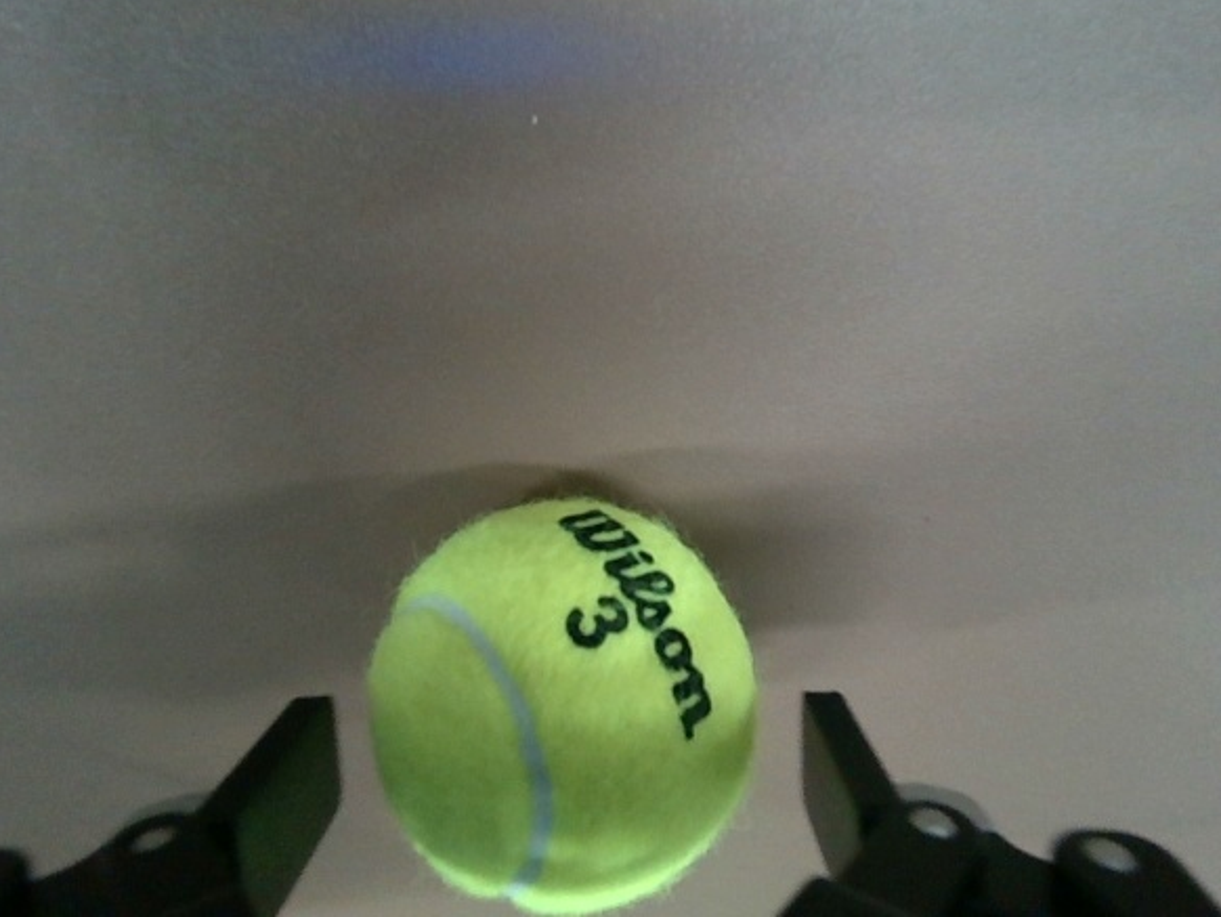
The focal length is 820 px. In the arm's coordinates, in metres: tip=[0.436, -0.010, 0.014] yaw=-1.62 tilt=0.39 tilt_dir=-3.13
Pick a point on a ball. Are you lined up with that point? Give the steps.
Ball: pixel (561, 697)
Spot straight below the gripper: (572, 630)
Offset right in the picture: about 0.001 m
Offset up in the picture: about 0.041 m, ignoring height (the point only appears below the landing spot because of the viewpoint)
Picture right, in the arm's axes = (cos(yaw), sin(yaw)) = (cos(-1.62), sin(-1.62)) = (-0.049, -0.999)
Picture up, in the arm's axes = (-sin(yaw), cos(yaw)) = (0.999, -0.049)
Move = offset right * picture right + offset up * picture up = 0.001 * (-0.049, -0.999) + 0.041 * (0.999, -0.049) = (0.041, -0.003) m
Goal = tip + move = (0.436, -0.010) + (0.041, -0.003) = (0.477, -0.013) m
Length of the move = sqrt(0.041^2 + (-0.003)^2) = 0.041 m
Lined up (within 0.02 m)? 0.041 >= 0.02, so no
